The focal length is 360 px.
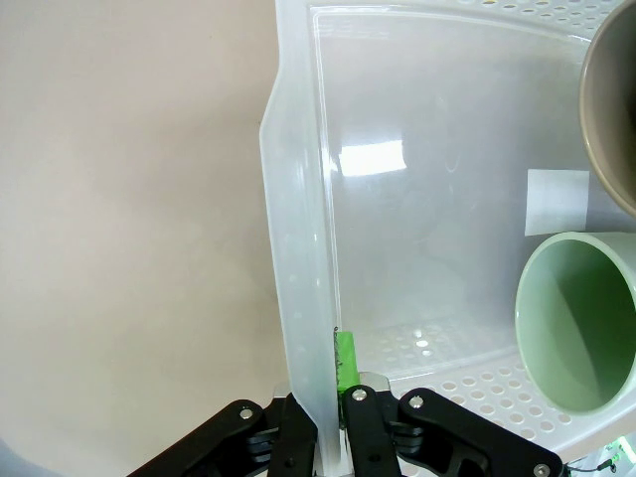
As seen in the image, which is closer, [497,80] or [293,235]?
[293,235]

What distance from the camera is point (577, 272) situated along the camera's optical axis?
0.18m

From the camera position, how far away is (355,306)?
19.5 centimetres

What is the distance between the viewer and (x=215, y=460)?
8.1 cm

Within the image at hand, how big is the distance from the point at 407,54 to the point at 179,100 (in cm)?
11.7

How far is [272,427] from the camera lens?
0.09m

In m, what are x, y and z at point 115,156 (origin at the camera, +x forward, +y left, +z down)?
(0.174, 0.111, -0.048)

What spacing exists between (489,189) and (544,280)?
64 mm

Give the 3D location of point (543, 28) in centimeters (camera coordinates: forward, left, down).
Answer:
(14.8, -12.7, -12.1)

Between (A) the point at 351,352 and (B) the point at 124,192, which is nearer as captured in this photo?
(A) the point at 351,352

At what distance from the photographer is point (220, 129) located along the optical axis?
170 mm

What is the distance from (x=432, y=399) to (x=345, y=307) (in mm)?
101

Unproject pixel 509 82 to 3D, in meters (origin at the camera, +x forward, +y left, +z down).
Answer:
(0.153, -0.098, -0.082)

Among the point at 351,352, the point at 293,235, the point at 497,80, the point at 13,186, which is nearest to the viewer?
the point at 293,235

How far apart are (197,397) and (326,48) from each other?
8.87 inches

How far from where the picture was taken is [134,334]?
207 millimetres

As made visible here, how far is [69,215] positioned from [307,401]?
0.607 feet

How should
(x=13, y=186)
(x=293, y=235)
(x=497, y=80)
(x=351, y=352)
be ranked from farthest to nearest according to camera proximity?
(x=13, y=186)
(x=497, y=80)
(x=351, y=352)
(x=293, y=235)

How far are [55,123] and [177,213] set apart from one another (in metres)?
0.10

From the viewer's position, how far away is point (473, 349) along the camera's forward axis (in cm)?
20.6

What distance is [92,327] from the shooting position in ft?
0.68

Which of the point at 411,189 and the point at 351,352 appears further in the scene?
the point at 411,189

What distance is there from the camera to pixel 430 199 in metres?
0.18
